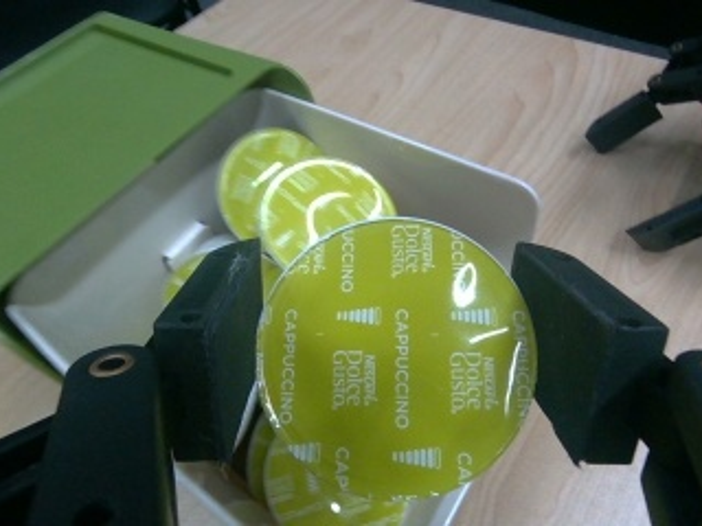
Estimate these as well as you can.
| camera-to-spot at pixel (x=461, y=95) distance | 373 mm |
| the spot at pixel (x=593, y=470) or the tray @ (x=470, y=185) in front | The tray @ (x=470, y=185) |
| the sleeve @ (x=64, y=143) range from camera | 185 mm |
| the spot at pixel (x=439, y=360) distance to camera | 84 mm |
